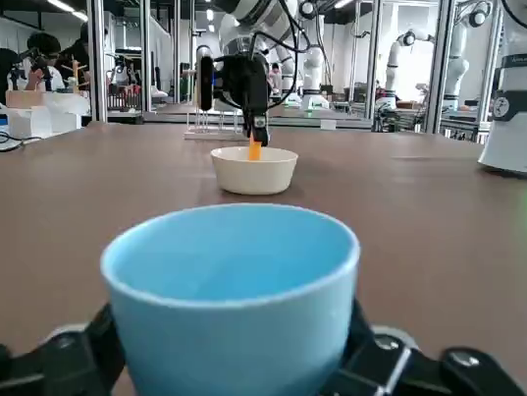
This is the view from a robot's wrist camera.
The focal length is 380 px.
> my fingertips and the blue cup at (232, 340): how far apart? Tell me briefly.
Roughly 7 cm.
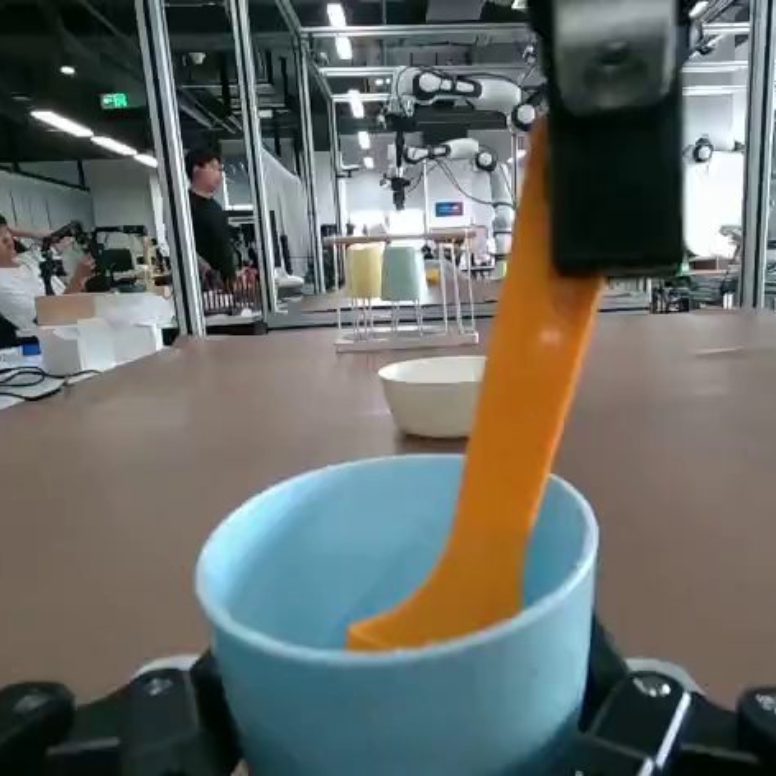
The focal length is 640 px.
> my fingertips and the blue cup at (475, 711): how far apart? Tell me briefly.
Roughly 7 cm.
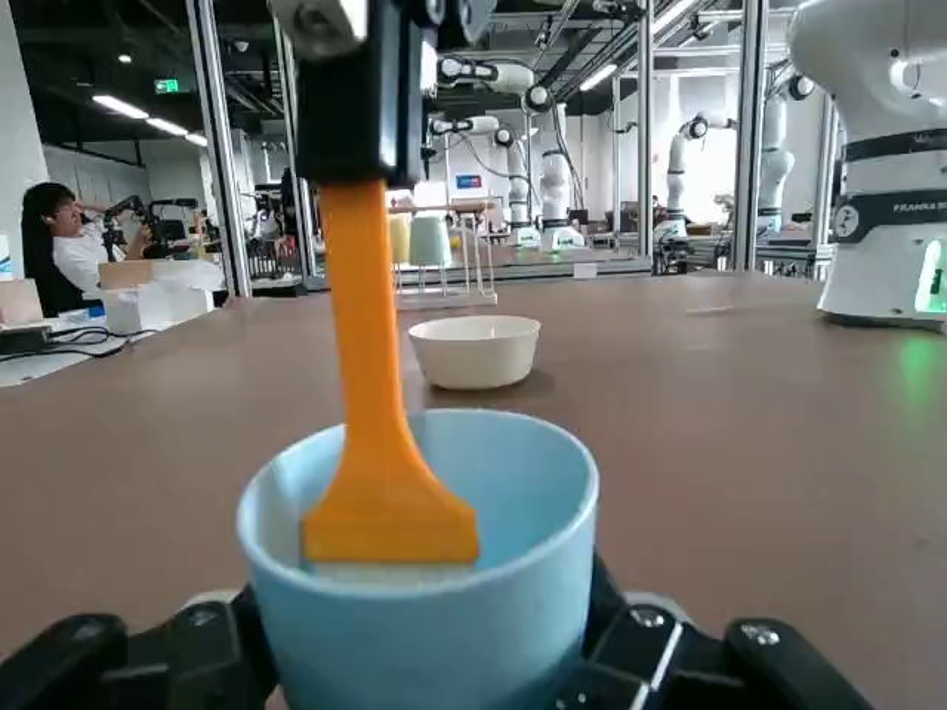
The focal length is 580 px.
> my fingertips and the blue cup at (478, 639): how far apart? Tell me briefly.
Roughly 7 cm.
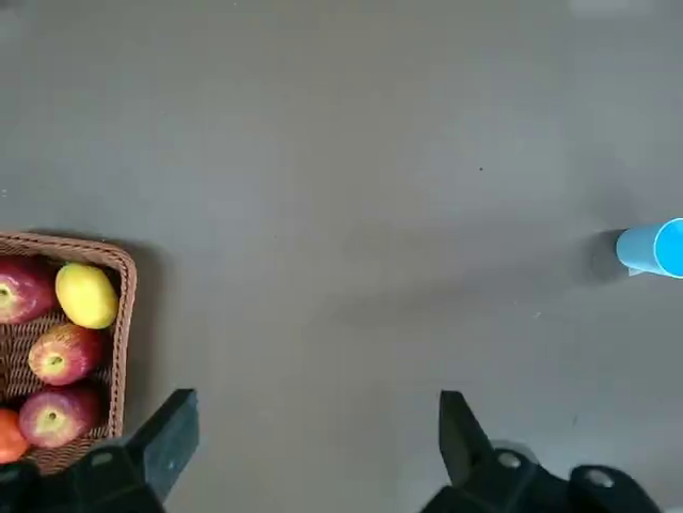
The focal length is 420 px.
> my fingertips and the yellow fruit: how far apart? Tell me briefly.
Roughly 44 cm.
